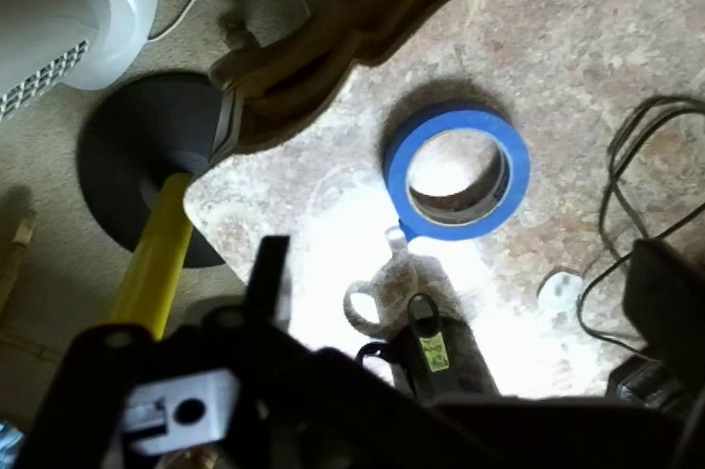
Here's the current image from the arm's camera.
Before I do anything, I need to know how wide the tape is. 10.6 centimeters
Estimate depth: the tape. 48.5 centimeters
